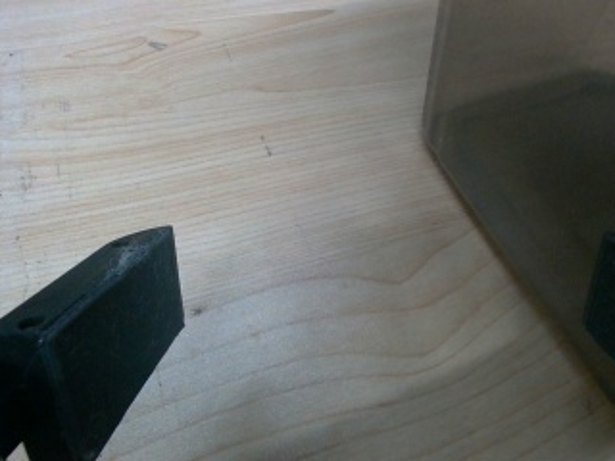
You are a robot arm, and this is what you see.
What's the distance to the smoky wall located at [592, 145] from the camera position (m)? 0.082 m.
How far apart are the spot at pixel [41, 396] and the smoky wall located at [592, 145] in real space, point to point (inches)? The distance is about 4.2 in.
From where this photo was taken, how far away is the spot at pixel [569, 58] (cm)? It's about 8.1 cm away.
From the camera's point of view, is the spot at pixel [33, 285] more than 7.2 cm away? Yes
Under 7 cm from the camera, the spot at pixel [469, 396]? No
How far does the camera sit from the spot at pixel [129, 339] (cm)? The depth is 7.3 cm.
